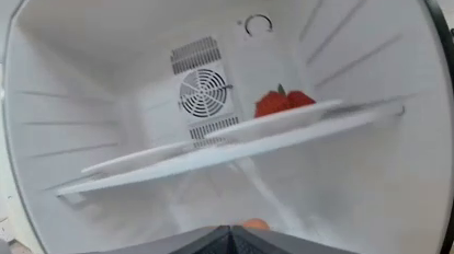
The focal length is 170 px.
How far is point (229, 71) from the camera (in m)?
0.264
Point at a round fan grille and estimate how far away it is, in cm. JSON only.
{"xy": [202, 90], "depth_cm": 26.3}
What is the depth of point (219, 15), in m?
0.251
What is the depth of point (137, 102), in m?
0.292
